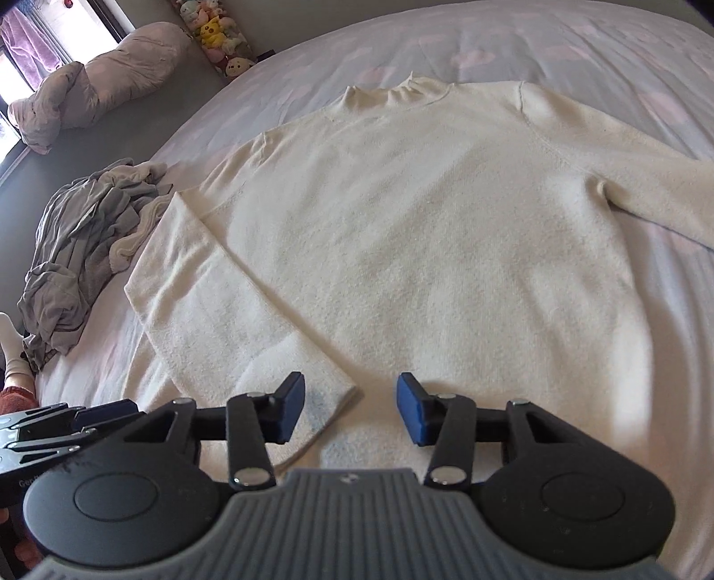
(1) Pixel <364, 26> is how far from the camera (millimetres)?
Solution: It's 731 millimetres away.
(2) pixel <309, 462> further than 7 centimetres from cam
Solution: yes
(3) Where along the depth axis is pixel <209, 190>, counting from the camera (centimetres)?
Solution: It's roughly 39.2 centimetres from the lens.
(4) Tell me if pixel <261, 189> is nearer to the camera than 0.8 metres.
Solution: yes
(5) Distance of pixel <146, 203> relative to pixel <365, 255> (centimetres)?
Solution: It comes to 43.8 centimetres.
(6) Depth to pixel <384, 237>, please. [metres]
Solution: Looks like 0.221 metres.
